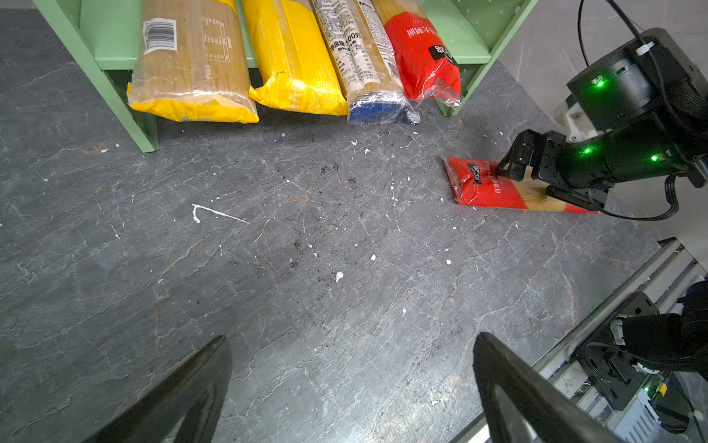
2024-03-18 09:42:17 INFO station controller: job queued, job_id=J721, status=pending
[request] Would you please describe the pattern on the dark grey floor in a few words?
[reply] Pale, marble-like veins
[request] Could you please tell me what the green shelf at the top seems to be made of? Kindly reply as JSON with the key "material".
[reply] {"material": "metal"}
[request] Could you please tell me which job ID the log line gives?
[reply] J721
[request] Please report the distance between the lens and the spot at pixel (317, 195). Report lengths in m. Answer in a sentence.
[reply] The depth is 0.348 metres.
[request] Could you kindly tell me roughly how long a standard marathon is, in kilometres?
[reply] About 42.2 kilometres
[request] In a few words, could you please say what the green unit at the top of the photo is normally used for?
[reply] Holding or displaying goods
